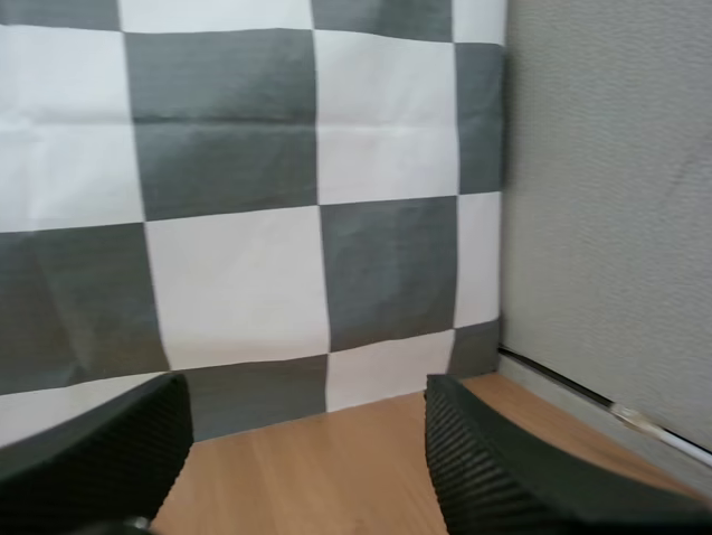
1. Estimate the distance from the camera to the spot at (169, 169). [cm] Use a full sentence.
The spot at (169, 169) lies at roughly 35.8 centimetres from the camera.
2. Let me know the depth of the spot at (414, 168). [cm] Use a full sentence.
The picture puts the spot at (414, 168) at a depth of 45.1 centimetres.
3. I'm wondering how far the spot at (338, 431) is from the spot at (547, 319). [cm] Use a full sentence.
The real-world distance between the spot at (547, 319) and the spot at (338, 431) is approximately 26.5 centimetres.
4. Out of the spot at (547, 319) and the spot at (646, 82), which one is the farther away? Use a full sentence.
Comparing how far the spot at (547, 319) and the spot at (646, 82) are from the camera, the farther is the spot at (547, 319).
5. How far apart are the spot at (646, 82) and the spot at (395, 213) in real space, point to point (cm)? Use a full sentence.
Measured in 3D, the distance from the spot at (646, 82) to the spot at (395, 213) is 24.3 centimetres.
6. Depth estimate for the spot at (395, 213), please. [cm] Use a full sentence.
The distance from the camera to the spot at (395, 213) is 45.3 centimetres.
7. The spot at (62, 16) and the spot at (338, 431): which one is nearer to the camera? Use a full sentence.
Looking at the spot at (62, 16) and the spot at (338, 431), what sits nearer the lens is the spot at (62, 16).
